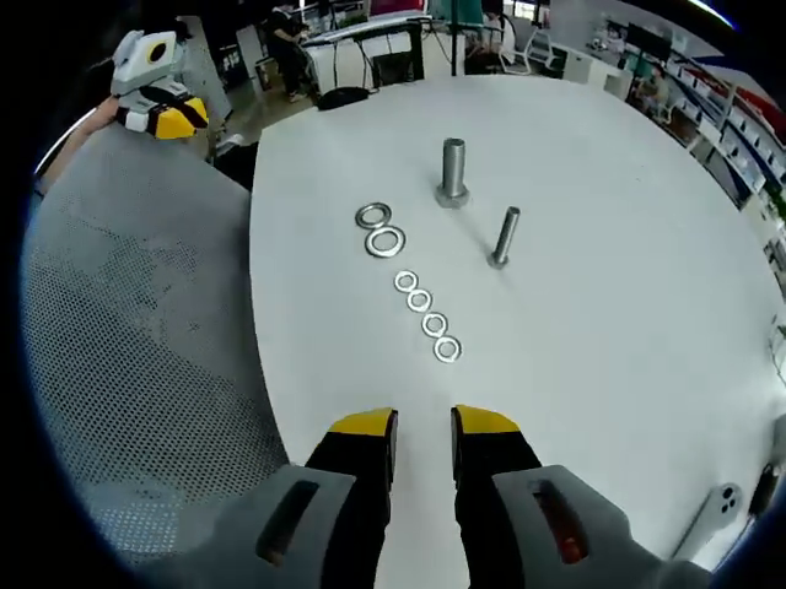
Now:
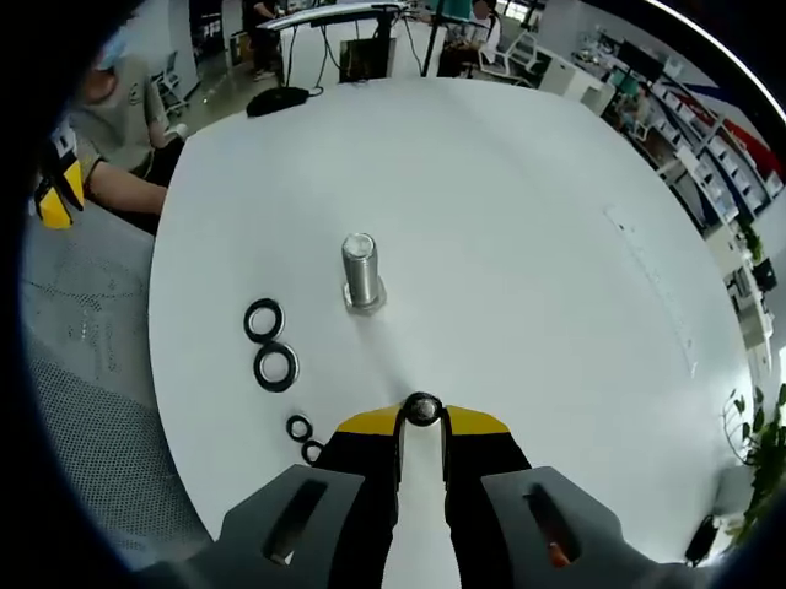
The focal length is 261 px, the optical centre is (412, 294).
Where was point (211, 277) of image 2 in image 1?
[319, 201]
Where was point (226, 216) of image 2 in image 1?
[325, 167]
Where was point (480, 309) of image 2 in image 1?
[537, 208]
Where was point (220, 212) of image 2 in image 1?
[318, 165]
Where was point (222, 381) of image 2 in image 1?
[332, 262]
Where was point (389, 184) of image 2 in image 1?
hidden
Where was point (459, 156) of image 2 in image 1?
[502, 125]
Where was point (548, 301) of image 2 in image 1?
[586, 208]
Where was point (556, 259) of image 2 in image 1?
[588, 185]
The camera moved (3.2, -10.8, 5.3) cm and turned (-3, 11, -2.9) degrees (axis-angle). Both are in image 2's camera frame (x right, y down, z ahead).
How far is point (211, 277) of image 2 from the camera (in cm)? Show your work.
In image 1: (319, 201)
Lens distortion: too large to triangulate
Depth by eye ~ 18.0 cm
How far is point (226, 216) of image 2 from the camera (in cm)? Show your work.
In image 1: (325, 167)
Lens distortion: too large to triangulate
Depth by eye ~ 20.9 cm
